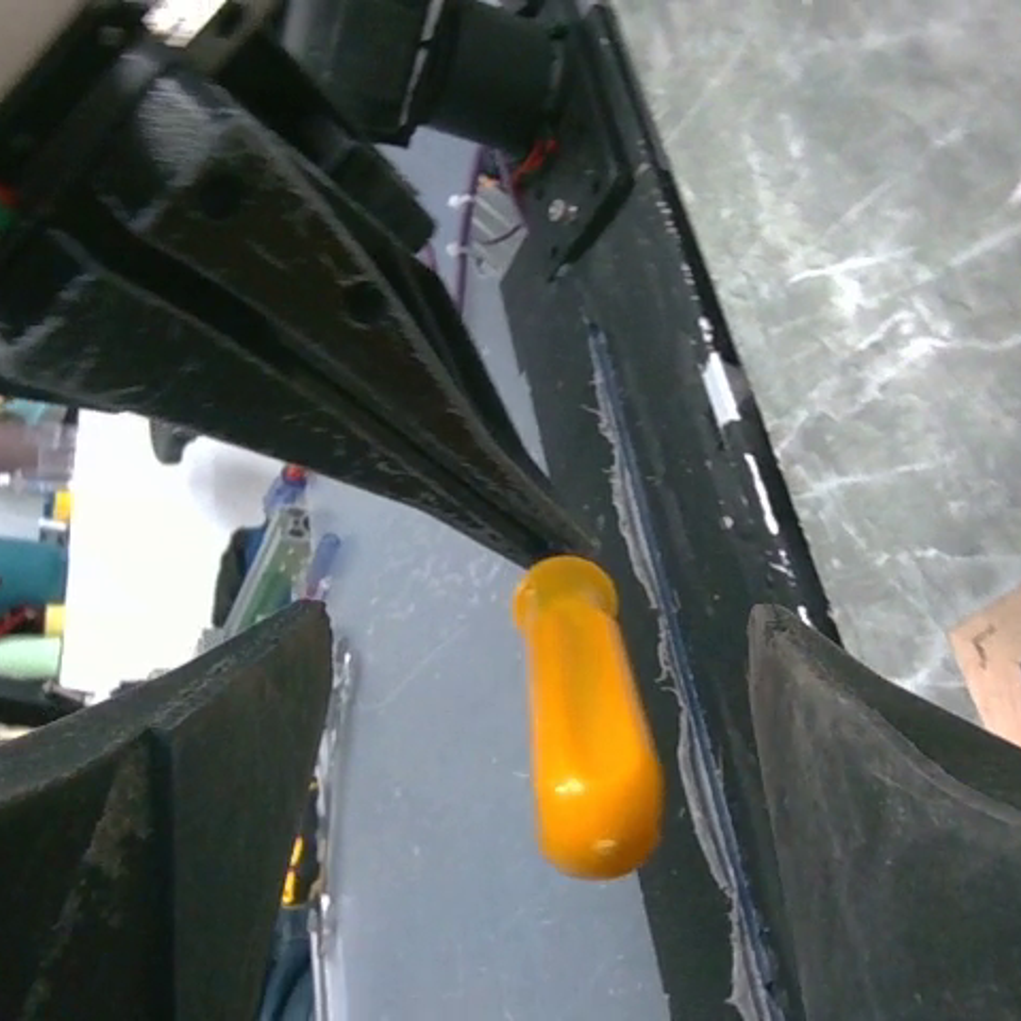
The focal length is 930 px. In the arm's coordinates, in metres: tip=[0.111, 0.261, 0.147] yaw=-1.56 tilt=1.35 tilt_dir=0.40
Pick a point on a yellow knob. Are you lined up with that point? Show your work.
Yellow knob: at (596, 771)
Going straight down, the gripper lands at: (556, 623)
Offset right in the picture ≈ 0.035 m
Offset up in the picture ≈ -0.021 m
Picture right, in the arm's axes = (cos(yaw), sin(yaw)) = (cos(-1.56), sin(-1.56)) = (0.011, -1.000)
Picture up, in the arm's axes = (-sin(yaw), cos(yaw)) = (1.000, 0.011)
Move = offset right · picture right + offset up · picture up = 0.035 · (0.011, -1.000) + (-0.021) · (1.000, 0.011) = (-0.021, -0.035) m
Target = tip + move = (0.111, 0.261) + (-0.021, -0.035) = (0.090, 0.226) m
Distance to move = √((-0.021)² + (-0.035)²) = 0.041 m
Lined up (within 0.02 m)? 0.041 ≥ 0.02, so no
